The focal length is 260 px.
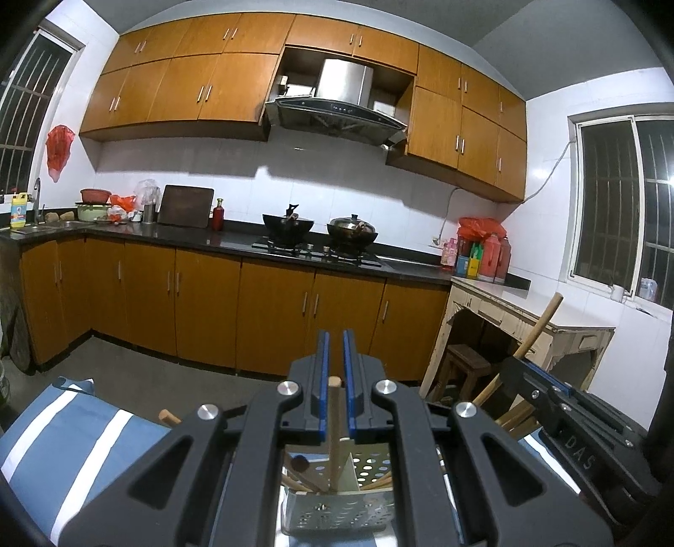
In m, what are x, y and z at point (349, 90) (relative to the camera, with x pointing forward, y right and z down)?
(1.360, 0.081, -1.190)

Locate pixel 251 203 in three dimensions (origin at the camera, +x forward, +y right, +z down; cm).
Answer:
(172.3, -60.2, -50.6)

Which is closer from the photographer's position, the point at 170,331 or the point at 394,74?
the point at 170,331

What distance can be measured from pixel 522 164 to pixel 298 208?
1.859m

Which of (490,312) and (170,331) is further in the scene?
(170,331)

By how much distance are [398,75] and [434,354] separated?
6.167ft

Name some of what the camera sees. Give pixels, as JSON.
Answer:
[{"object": "perforated metal utensil holder", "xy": [337, 501]}, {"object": "wooden stick", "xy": [334, 425]}]

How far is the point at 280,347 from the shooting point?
138.4 cm

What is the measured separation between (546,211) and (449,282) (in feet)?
3.372

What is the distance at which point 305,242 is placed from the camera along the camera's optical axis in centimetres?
162.1

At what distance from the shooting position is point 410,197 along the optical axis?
1.881 m

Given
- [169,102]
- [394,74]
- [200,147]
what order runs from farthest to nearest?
1. [200,147]
2. [394,74]
3. [169,102]

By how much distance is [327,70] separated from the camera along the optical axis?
1.302 metres

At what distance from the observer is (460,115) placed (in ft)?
4.663

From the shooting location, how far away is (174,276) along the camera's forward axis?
3.937 ft

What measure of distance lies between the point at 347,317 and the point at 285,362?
0.449 metres

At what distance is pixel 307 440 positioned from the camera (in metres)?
0.065

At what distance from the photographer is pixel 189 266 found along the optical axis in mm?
1203
